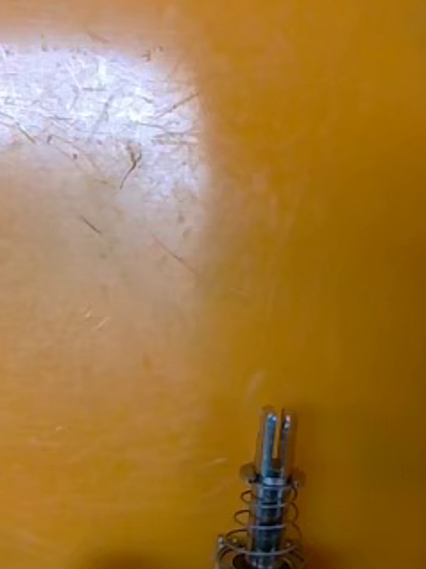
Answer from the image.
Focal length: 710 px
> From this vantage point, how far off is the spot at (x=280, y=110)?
Around 4.3 inches
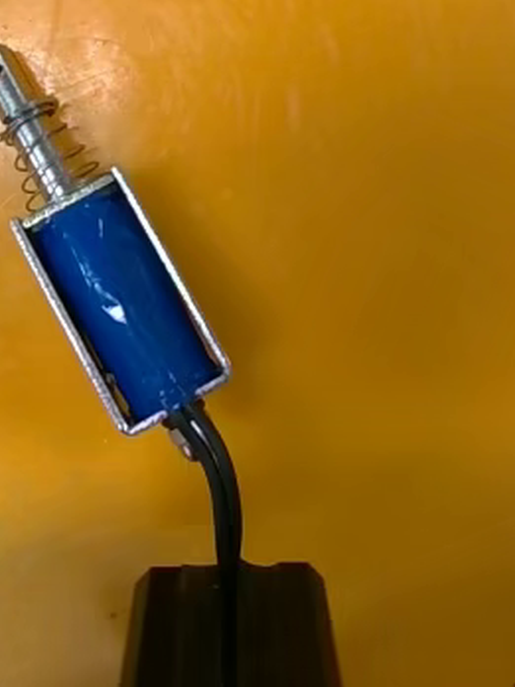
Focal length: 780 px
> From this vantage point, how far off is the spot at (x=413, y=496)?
Around 4.9 inches
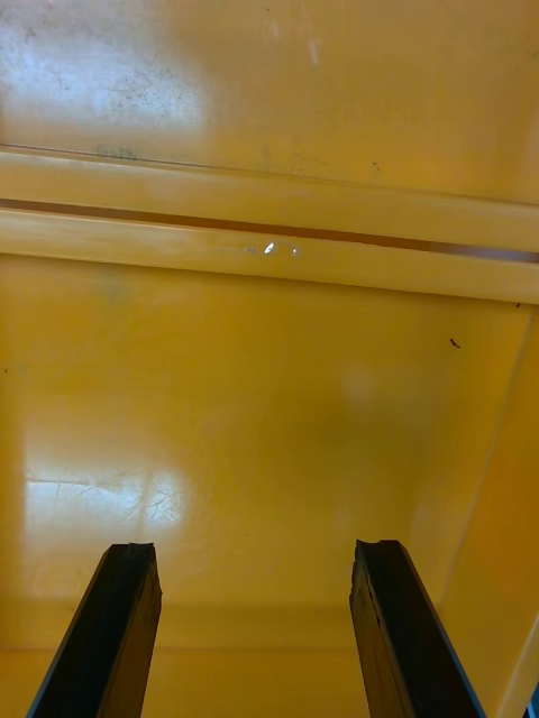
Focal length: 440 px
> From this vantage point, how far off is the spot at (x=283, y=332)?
Around 9.2 inches
